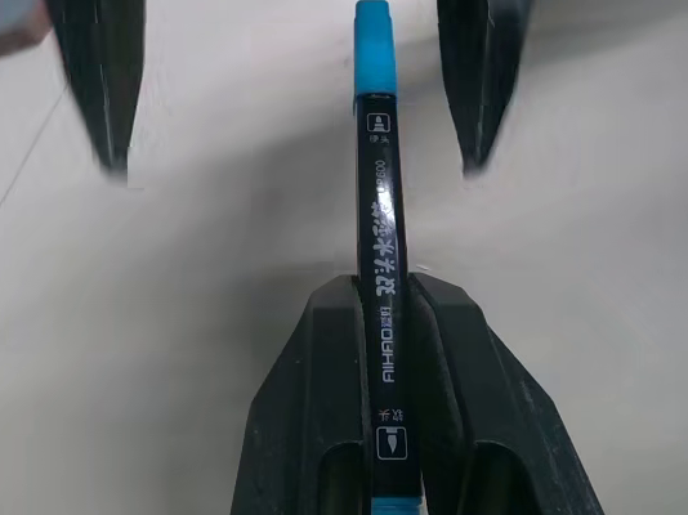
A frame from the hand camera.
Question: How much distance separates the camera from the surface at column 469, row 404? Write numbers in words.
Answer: Six centimetres

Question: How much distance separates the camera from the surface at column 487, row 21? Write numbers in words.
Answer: Ten centimetres

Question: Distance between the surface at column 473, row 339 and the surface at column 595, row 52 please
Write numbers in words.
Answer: Twenty centimetres

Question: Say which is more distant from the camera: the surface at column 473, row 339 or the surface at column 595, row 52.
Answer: The surface at column 595, row 52

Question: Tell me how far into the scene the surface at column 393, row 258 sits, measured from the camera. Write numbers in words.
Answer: Nine centimetres

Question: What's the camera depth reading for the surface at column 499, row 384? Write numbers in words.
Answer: Seven centimetres

